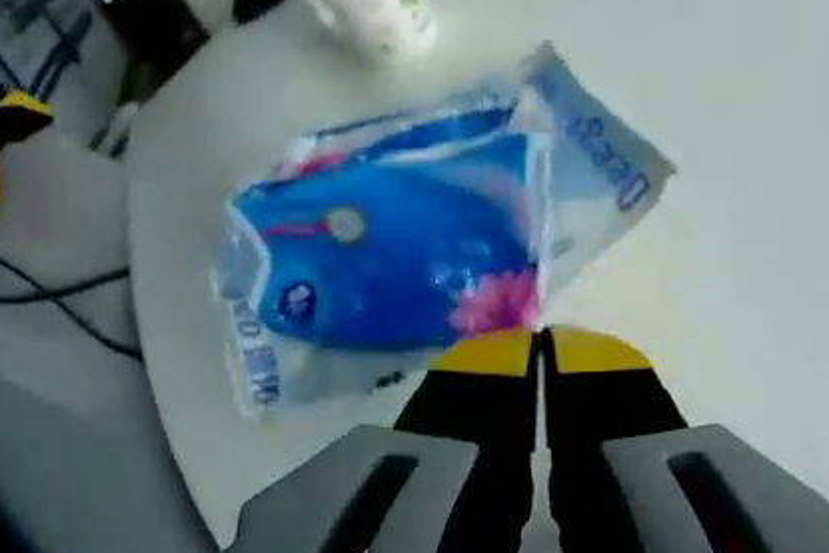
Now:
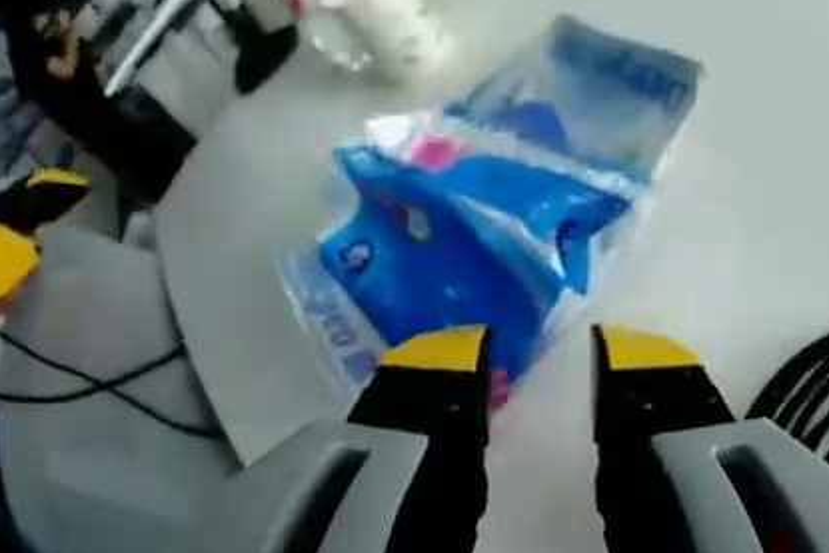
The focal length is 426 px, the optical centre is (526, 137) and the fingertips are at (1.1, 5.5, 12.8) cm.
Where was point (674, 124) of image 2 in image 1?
[622, 226]
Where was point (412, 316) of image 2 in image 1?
[324, 321]
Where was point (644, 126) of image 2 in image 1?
[591, 215]
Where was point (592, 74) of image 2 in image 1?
[558, 129]
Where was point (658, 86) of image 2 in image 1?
[621, 174]
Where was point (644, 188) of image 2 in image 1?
[573, 278]
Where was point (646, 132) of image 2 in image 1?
[591, 223]
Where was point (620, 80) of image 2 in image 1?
[584, 151]
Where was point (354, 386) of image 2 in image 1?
[248, 375]
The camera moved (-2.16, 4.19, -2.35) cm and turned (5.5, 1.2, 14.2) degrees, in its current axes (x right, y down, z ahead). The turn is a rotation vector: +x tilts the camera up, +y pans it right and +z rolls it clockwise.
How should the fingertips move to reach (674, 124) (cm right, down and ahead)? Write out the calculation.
Same point in image 1: (622, 226)
Lens distortion: small
With the camera's turn undone = (622, 226) rotated by (-5.5, -1.2, -14.2) degrees = (639, 243)
Parallax in y = 243 − 124 = 119 px
Pixels from centre = 243 − 137 = 106 px
Depth = (focal length × move down − pixels from centre × move ahead) / parallax = (426 × 4.19 − 106 × (-2.35)) / 119 = (1784.94 − (-249.1)) / 119 = 2034.04 / 119 = 17.1 cm
Right of the camera ≈ 6.2 cm
Down from the camera ≈ -0.5 cm
Offset = (right, down, depth) − fingertips = (6.2, -0.5, 17.1) − (1.1, 5.5, 12.8) = (5.1, -6.0, 4.3) cm
Would closing now pinch that exact spot? no
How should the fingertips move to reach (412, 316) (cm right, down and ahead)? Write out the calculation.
Same point in image 1: (324, 321)
Lens distortion: too large to triangulate
Depth ≈ 15.6 cm
Right of the camera ≈ -4.6 cm
Down from the camera ≈ 7.2 cm
Offset = (right, down, depth) − fingertips = (-4.6, 7.2, 15.6) − (1.1, 5.5, 12.8) = (-5.7, 1.7, 2.8) cm
Would closing now pinch that exact spot? no
